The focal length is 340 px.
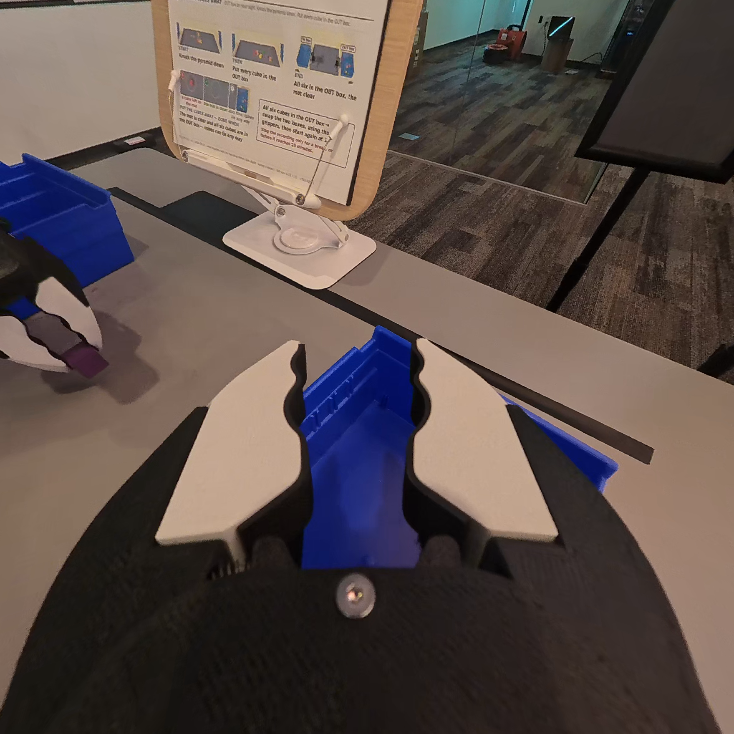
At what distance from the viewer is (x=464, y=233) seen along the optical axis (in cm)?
197.6

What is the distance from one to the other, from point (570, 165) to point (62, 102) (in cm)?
371.7

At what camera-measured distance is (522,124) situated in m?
3.35

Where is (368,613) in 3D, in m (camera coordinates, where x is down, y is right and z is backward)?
(0.036, 0.000, -0.050)

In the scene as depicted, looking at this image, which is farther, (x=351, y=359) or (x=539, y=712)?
(x=351, y=359)

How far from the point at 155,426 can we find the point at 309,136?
1.146 feet

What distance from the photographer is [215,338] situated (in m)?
0.42

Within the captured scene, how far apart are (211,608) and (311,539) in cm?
26.7

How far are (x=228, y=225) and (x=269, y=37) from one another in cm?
30.2

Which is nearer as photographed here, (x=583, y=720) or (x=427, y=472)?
(x=583, y=720)

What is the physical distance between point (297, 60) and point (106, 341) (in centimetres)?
38.5

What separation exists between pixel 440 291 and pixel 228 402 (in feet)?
1.50

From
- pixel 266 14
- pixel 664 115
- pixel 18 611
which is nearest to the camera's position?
pixel 18 611

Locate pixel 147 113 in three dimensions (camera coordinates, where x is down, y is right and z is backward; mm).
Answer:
(-2016, -1746, -2593)

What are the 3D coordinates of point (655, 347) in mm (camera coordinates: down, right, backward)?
(-87, 1241, -1471)

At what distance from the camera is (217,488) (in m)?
0.07

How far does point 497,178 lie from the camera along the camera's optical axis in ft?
8.20

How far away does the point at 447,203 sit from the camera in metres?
2.20

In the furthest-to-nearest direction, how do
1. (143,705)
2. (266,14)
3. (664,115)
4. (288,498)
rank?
(664,115) > (266,14) > (288,498) > (143,705)

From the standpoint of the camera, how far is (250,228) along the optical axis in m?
0.58

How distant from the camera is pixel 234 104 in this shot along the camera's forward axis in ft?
1.26

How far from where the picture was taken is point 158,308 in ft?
1.48

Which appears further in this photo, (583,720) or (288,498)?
(288,498)
